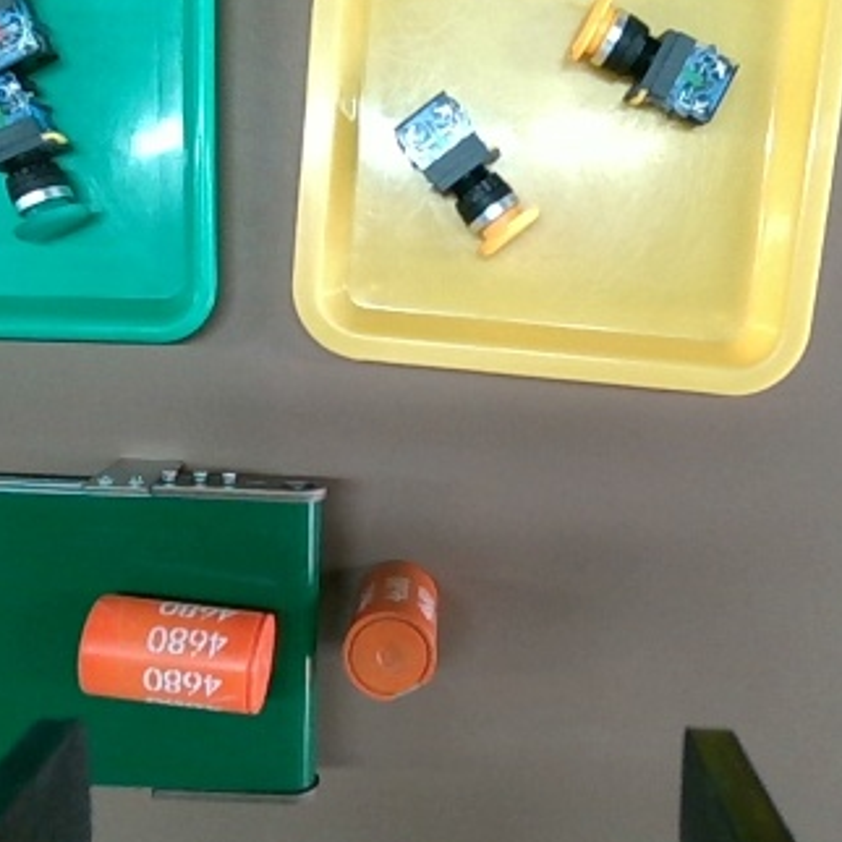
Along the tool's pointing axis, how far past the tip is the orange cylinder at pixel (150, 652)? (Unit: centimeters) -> 29.5 cm along the approach axis.
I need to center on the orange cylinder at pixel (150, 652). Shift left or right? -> Left!
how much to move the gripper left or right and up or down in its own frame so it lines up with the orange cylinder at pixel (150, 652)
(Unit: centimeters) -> It's 13.1 cm to the left and 9.9 cm down.
